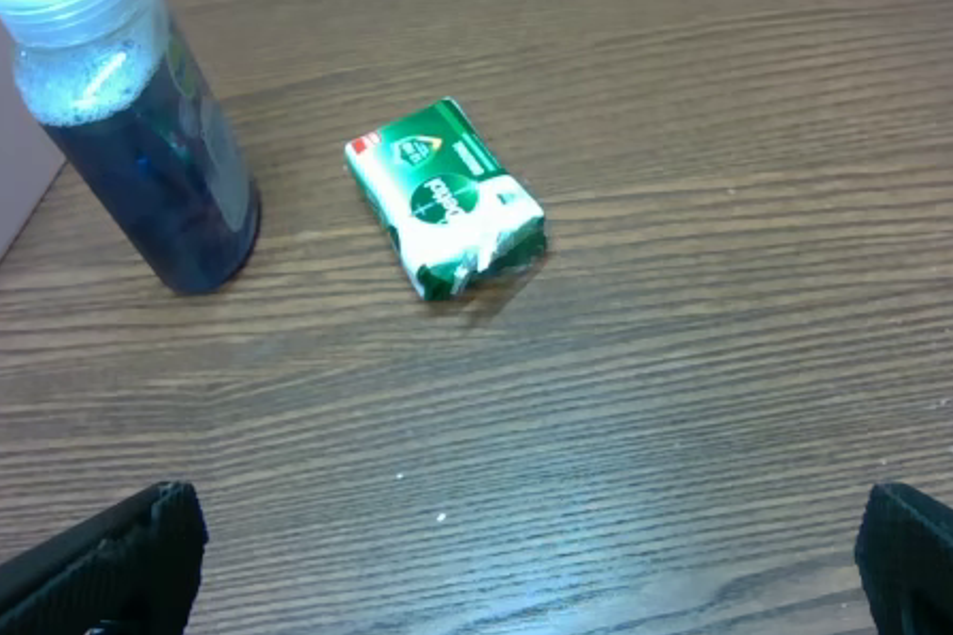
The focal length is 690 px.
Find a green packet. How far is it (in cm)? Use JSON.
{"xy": [463, 218], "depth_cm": 26.4}
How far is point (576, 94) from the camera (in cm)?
35.2
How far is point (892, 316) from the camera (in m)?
0.26
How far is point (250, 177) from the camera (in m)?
0.30
